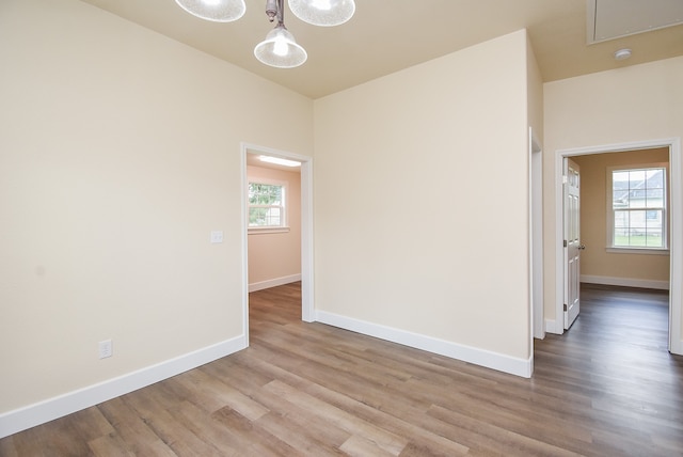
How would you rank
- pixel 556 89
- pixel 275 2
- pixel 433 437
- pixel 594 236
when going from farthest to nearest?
pixel 594 236
pixel 556 89
pixel 433 437
pixel 275 2

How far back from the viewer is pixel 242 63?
3121 millimetres

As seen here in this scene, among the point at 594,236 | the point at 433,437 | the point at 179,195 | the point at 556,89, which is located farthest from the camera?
the point at 594,236

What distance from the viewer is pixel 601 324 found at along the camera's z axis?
3.85m

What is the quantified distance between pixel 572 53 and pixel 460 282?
2413 millimetres

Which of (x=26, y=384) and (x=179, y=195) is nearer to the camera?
(x=26, y=384)

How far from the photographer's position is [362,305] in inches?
146

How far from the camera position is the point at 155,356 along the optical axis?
2604mm

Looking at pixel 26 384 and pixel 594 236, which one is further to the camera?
pixel 594 236

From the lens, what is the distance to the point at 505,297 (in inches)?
107

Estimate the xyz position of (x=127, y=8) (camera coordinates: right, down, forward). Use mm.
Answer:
(-1589, -1637, 2295)

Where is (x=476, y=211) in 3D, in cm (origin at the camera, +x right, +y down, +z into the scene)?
(125, -15, 285)

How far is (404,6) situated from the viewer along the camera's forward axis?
2303 millimetres

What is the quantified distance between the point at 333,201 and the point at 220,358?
7.07 ft

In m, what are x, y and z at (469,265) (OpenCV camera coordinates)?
(1.20, 0.35, 2.90)

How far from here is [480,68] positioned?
2791mm

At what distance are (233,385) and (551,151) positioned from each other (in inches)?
162

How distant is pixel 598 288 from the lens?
18.7ft

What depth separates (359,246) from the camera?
371 centimetres

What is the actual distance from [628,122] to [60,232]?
16.8 feet

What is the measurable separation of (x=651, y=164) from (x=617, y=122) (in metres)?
3.66

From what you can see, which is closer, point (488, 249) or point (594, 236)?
point (488, 249)

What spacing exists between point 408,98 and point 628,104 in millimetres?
2248
